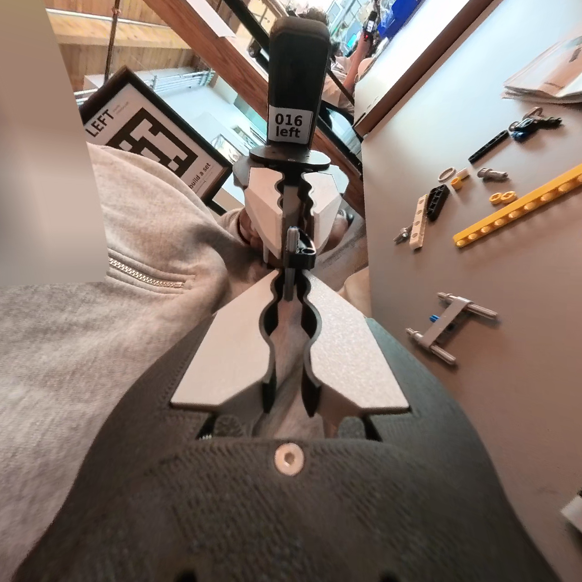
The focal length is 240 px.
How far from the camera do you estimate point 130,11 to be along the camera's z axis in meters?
3.32

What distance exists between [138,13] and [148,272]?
550.4 centimetres

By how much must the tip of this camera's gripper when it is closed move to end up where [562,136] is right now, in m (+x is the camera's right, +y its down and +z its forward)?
(0.185, -0.091, 0.014)

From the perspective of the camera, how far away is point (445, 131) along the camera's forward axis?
30.4 centimetres

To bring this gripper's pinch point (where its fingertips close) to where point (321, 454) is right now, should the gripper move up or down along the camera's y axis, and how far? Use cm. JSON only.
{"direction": "down", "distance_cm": 4.8}

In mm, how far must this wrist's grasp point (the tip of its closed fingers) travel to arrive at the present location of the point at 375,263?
139

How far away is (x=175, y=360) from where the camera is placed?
0.249 ft

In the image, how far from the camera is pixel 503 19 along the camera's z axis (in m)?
0.36

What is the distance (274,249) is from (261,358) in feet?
0.23

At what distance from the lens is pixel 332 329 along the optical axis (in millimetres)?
89

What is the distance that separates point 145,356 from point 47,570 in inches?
4.12

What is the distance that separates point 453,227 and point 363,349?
0.17 metres

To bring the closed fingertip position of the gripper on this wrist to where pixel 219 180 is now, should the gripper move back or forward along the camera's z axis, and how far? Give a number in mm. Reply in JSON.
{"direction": "forward", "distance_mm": 514}

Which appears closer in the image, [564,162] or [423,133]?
[564,162]

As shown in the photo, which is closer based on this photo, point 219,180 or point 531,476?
point 531,476

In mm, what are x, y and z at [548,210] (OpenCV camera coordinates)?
(153, -48, 145)

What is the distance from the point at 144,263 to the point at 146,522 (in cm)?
18.1

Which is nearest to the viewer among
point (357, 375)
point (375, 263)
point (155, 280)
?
point (357, 375)

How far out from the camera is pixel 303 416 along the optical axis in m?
0.15

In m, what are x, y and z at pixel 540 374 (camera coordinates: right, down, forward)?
(0.108, 0.036, 0.106)

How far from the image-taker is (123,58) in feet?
11.65

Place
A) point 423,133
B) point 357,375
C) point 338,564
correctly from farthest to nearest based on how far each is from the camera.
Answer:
point 423,133, point 357,375, point 338,564

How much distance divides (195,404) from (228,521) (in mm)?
28

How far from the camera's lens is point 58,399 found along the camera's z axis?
0.12 meters

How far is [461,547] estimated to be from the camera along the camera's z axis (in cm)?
4.0

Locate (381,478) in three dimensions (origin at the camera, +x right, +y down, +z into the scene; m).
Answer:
(0.018, 0.036, 0.047)
